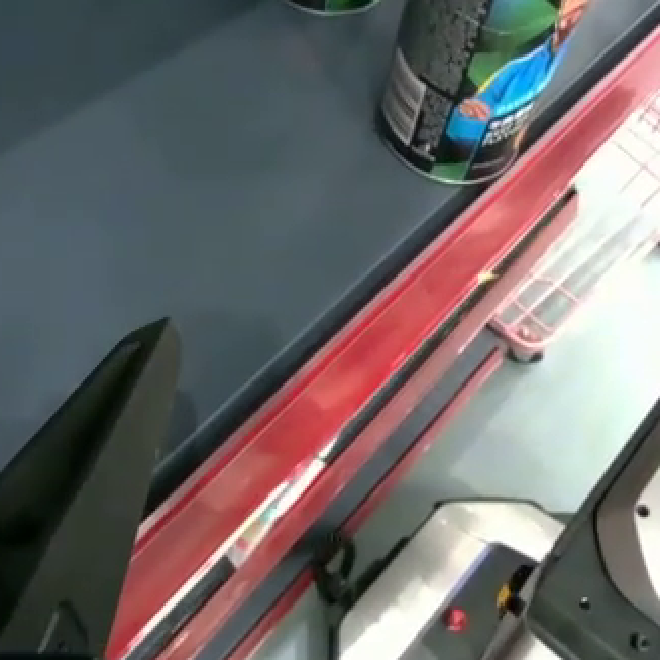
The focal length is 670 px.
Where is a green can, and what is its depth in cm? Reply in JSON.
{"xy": [481, 47], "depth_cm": 23.5}
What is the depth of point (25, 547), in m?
0.078
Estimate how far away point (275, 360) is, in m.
0.245
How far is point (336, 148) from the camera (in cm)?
28.9
